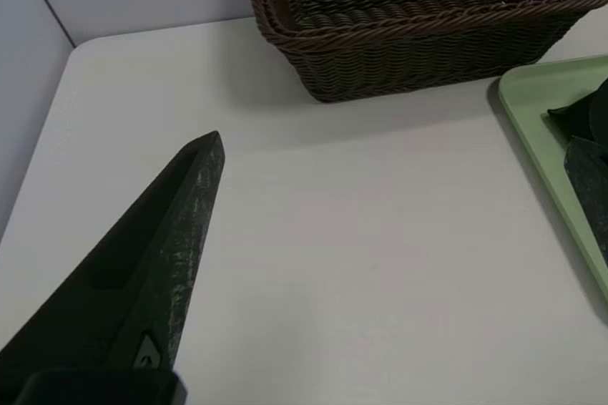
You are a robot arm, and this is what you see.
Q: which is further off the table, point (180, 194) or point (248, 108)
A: Point (180, 194).
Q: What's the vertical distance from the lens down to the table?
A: 0.303 m.
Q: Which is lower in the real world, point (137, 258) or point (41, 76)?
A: Point (41, 76).
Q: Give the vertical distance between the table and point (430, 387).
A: 0.000 m.
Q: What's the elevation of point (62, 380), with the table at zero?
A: 0.241 m.
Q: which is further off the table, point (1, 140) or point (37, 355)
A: Point (37, 355).
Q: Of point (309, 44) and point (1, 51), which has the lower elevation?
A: Point (1, 51).
